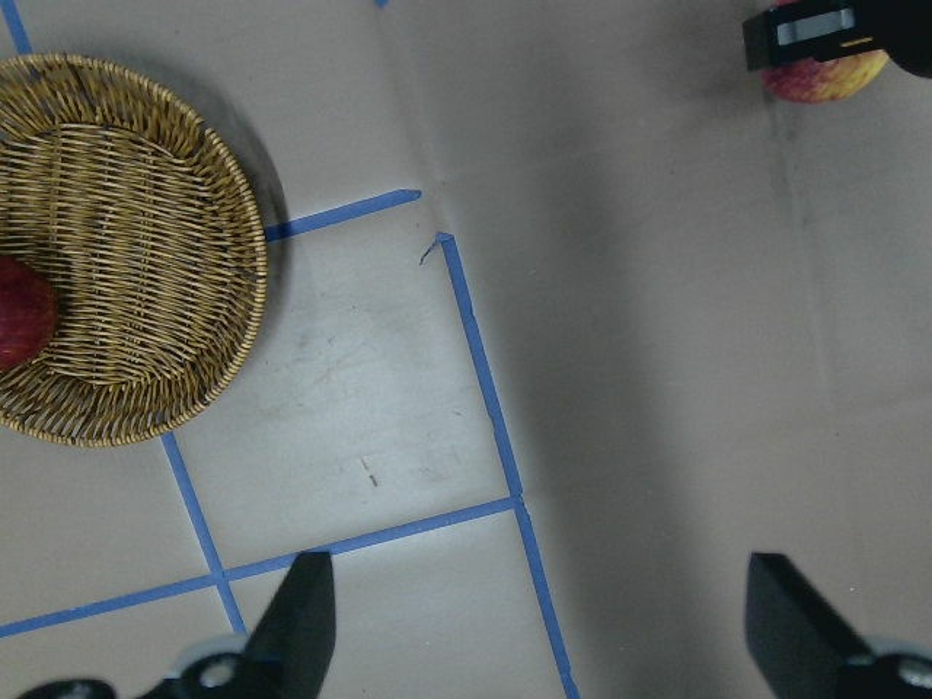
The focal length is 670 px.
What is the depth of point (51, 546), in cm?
50.4
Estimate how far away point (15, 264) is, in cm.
42.9
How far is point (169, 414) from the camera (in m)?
0.46
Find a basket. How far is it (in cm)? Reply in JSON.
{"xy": [127, 203], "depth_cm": 45.2}
